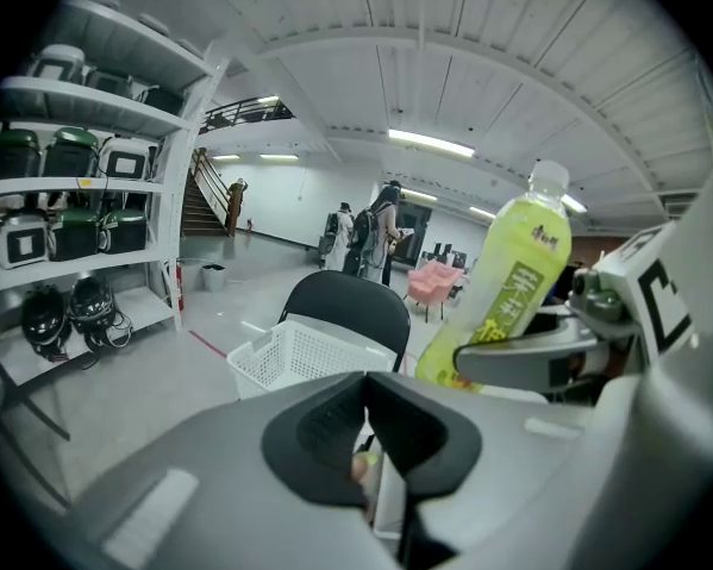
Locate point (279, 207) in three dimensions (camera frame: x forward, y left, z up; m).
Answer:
(4.526, 2.149, 2.132)

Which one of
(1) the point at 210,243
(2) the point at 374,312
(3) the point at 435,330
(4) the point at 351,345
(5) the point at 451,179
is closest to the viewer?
(4) the point at 351,345

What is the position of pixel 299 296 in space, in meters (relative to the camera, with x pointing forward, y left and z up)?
(0.624, 0.203, -0.043)

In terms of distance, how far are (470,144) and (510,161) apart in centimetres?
73.5

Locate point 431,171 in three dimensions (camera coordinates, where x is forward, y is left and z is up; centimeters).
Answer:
(360.8, -175.2, 268.0)

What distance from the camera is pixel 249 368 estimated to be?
40.3cm

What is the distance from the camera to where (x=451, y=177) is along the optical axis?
11.540ft

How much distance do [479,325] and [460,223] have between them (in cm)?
601.5

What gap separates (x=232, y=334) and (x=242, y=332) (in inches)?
3.22

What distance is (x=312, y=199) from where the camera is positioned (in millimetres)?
4311

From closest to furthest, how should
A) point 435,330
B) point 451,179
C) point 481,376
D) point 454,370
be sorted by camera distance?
point 481,376 < point 454,370 < point 435,330 < point 451,179

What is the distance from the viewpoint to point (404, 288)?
12.332 feet

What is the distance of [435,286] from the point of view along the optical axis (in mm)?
2393

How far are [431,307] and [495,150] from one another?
2.882 metres

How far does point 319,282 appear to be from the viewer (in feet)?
2.062

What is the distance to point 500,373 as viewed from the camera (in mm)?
88

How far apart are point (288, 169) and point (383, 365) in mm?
5402

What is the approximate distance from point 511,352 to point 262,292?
2412mm

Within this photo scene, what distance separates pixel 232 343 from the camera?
1180 millimetres

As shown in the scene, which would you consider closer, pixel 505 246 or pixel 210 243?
pixel 505 246

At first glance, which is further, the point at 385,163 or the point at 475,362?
the point at 385,163

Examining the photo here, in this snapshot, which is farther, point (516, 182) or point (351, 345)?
point (516, 182)

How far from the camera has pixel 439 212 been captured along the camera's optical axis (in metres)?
4.936
